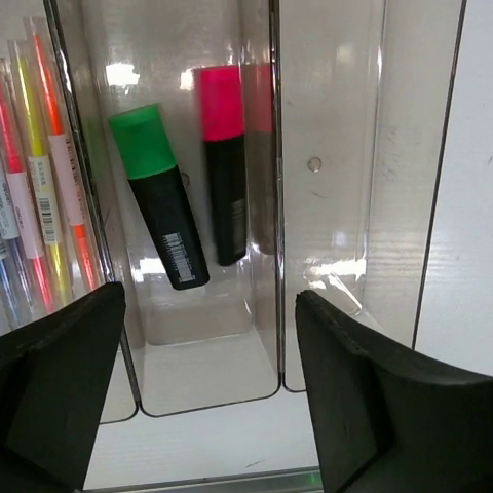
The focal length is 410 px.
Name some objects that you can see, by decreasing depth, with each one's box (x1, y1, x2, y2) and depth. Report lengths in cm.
1. clear plastic organizer: [49, 0, 279, 416], 27.9 cm
2. clear plastic organizer: [279, 0, 460, 391], 22.3 cm
3. orange pen: [26, 18, 100, 291], 20.9 cm
4. green and black highlighter: [108, 104, 210, 290], 20.5 cm
5. yellow pen: [8, 41, 72, 306], 20.3 cm
6. pink and black highlighter: [195, 66, 248, 266], 19.8 cm

